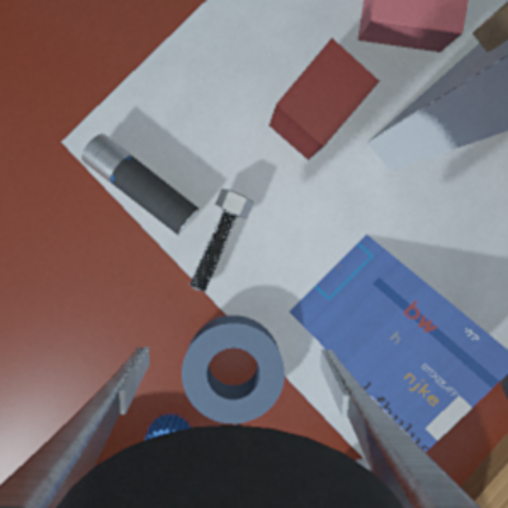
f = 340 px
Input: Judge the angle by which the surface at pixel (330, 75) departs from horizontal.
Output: approximately 0 degrees
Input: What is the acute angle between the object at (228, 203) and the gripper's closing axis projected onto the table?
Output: approximately 67 degrees
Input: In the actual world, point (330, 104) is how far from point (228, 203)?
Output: approximately 0.074 m
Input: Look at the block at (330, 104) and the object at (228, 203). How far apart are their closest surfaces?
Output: approximately 0.042 m
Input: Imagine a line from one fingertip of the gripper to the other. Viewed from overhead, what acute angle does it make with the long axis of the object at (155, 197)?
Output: approximately 37 degrees
